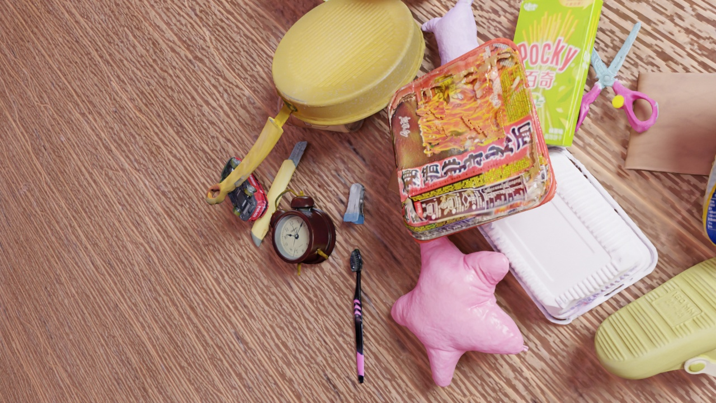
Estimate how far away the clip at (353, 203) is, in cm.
71.1
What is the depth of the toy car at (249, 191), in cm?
80.1
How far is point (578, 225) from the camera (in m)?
0.528
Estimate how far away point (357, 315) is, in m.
0.707
